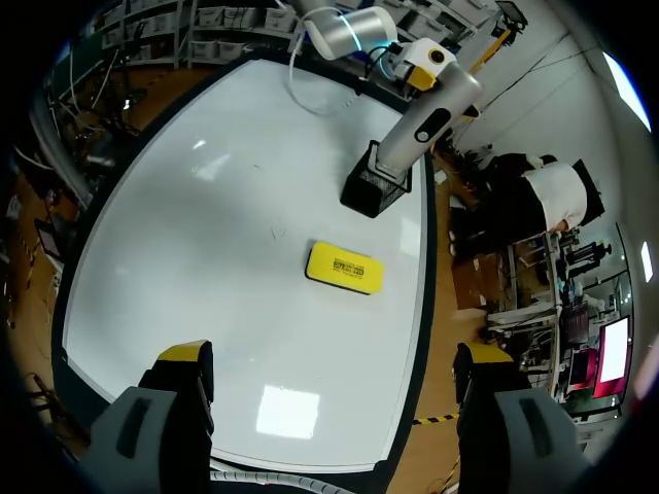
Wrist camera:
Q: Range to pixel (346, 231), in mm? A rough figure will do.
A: 348 millimeters
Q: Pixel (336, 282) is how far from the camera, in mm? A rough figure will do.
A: 289 millimeters
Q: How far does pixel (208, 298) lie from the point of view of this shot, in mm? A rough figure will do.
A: 241 millimeters
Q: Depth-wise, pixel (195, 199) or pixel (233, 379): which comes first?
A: pixel (233, 379)
